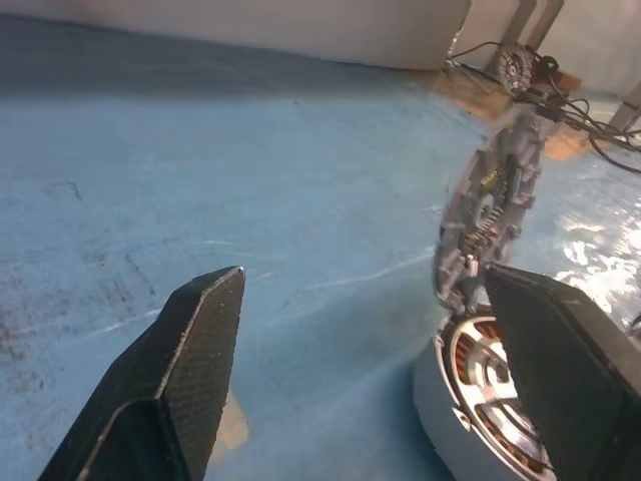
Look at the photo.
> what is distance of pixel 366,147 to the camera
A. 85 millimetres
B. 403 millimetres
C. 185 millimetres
B
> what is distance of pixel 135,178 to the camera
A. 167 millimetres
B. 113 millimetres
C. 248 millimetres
C
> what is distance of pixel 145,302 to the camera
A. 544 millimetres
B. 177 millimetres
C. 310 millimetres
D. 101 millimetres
B
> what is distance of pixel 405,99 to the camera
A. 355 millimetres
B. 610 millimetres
B
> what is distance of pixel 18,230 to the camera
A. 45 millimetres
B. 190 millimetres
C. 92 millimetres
B
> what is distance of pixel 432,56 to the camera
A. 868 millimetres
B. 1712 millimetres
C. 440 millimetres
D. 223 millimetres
A
